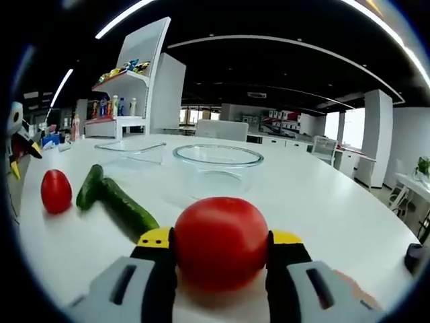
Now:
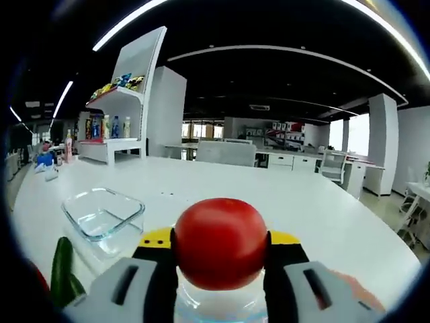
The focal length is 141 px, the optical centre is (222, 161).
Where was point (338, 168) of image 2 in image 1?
[328, 155]
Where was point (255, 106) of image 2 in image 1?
[252, 93]
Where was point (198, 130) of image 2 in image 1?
[195, 116]
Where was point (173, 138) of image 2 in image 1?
[171, 122]
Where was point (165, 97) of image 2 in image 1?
[165, 83]
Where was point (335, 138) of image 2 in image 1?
[330, 130]
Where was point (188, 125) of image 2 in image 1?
[185, 111]
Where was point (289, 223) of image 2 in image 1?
[267, 166]
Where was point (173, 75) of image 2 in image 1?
[173, 62]
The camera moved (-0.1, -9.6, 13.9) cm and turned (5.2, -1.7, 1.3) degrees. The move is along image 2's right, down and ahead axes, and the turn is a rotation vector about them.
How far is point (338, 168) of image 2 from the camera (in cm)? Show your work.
In image 1: (328, 155)
Lens distortion: too large to triangulate
Depth ≈ 171.9 cm
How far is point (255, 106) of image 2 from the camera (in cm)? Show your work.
In image 1: (252, 93)
Lens distortion: too large to triangulate
Depth ≈ 522.1 cm
